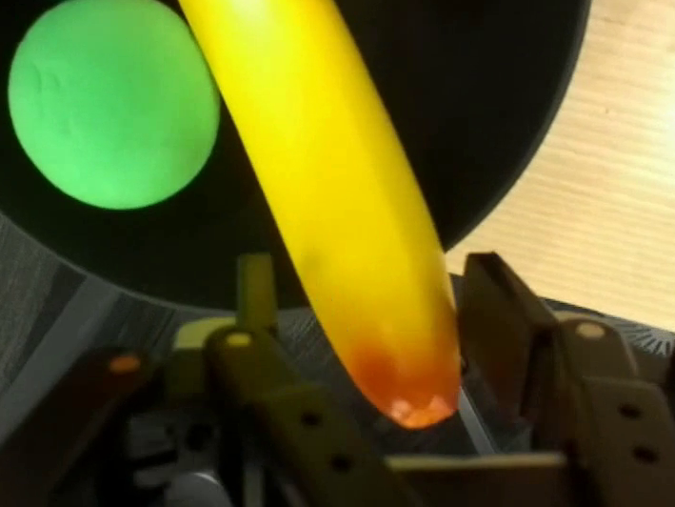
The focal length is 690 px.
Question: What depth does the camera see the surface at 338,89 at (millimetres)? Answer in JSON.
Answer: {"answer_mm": 161}

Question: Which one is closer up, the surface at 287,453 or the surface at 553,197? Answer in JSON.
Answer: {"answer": "surface at 287,453"}

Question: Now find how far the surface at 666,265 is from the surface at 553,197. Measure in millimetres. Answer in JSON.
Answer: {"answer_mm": 48}

